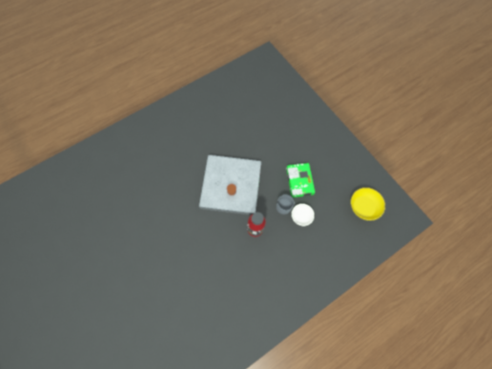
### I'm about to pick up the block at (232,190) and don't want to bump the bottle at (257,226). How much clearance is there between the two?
~1.8cm.

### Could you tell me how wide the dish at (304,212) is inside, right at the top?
~6.0cm.

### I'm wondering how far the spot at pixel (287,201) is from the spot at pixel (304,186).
~6.8cm.

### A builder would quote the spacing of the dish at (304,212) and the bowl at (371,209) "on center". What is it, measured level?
~19.2cm.

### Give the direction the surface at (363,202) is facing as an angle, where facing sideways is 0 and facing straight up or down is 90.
~90 degrees.

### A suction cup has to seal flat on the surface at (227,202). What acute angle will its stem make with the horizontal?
~90 degrees.

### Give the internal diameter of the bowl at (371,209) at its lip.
~9.5cm.

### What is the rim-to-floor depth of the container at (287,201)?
~3.1cm.

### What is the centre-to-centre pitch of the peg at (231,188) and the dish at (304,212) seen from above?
~21.6cm.

